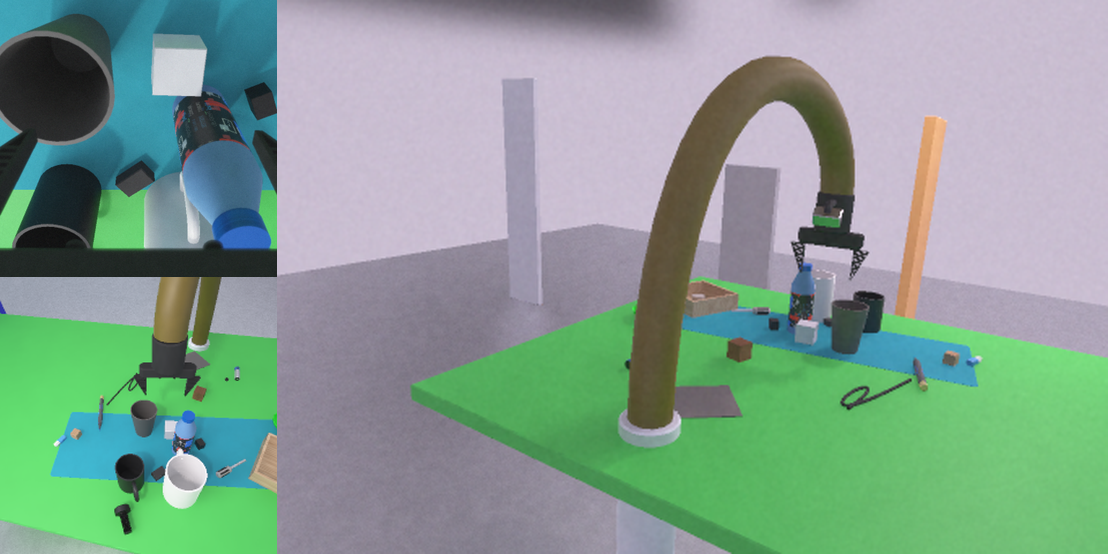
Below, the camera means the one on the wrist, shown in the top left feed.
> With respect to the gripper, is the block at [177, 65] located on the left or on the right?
right
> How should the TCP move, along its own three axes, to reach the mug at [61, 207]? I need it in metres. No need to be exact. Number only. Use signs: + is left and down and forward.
+0.08, +0.14, +0.09
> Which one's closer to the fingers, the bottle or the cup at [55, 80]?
bottle
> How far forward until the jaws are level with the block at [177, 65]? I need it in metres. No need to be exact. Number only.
0.11
